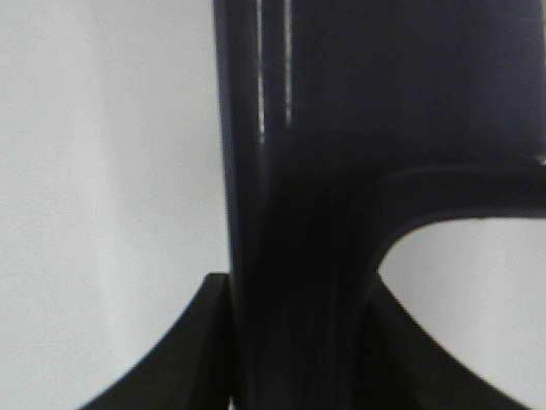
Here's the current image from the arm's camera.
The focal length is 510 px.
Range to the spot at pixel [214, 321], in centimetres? 9.5 centimetres
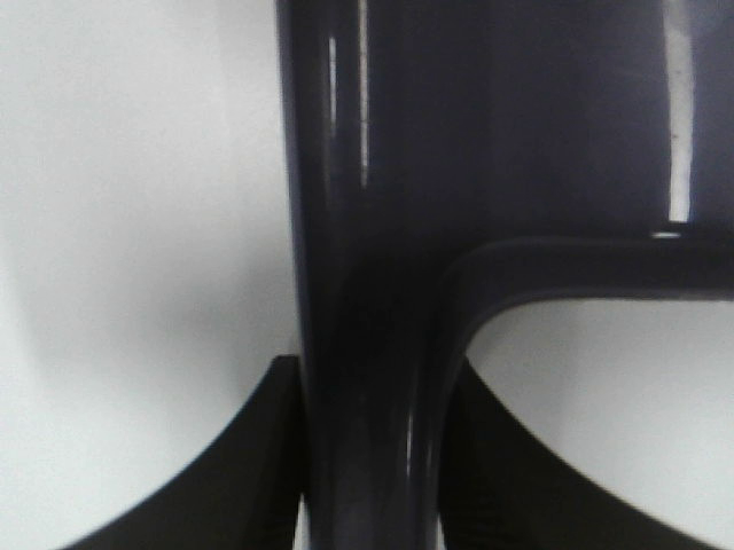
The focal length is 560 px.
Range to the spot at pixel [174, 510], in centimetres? 6.7 centimetres
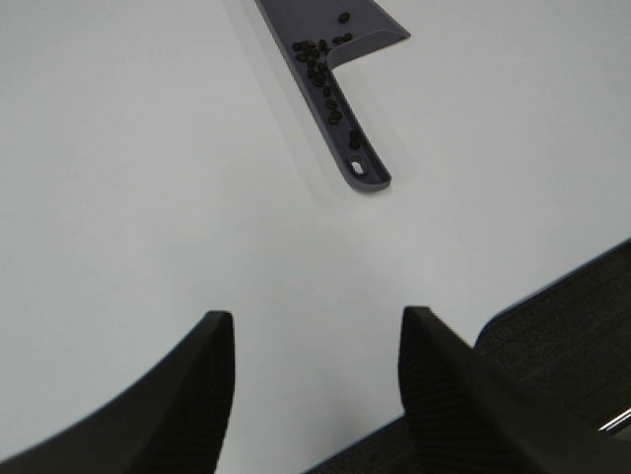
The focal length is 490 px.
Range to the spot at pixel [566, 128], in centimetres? 37.9 centimetres
